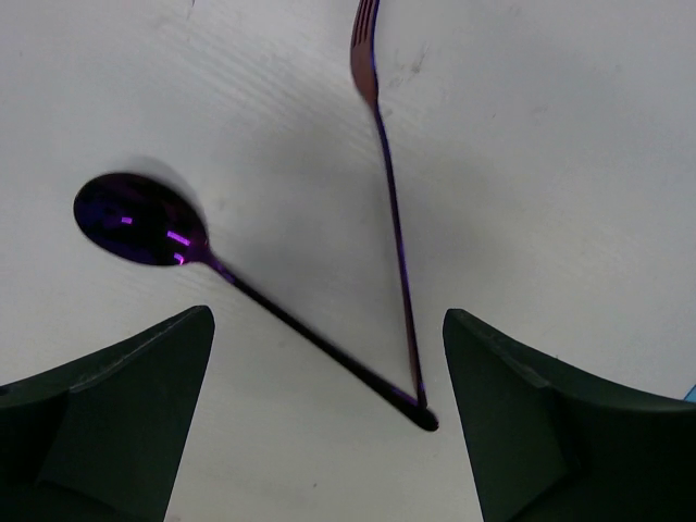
[request] Which should a helper touch first if told to work through the objects from right to left in this photo, the spoon located at (132,214) or the fork located at (363,70)?
(a) the spoon
(b) the fork
[reply] (b) the fork
[request] If the picture loses rows of pixels from its top, does the spoon located at (132,214) outlast the fork located at (363,70)?
(a) no
(b) yes
[reply] (b) yes
[request] In which direction, rightward or leftward from the camera, would a sideways sweep of the fork located at (363,70) bring it into contact with the spoon located at (132,214)?
(a) leftward
(b) rightward
[reply] (a) leftward
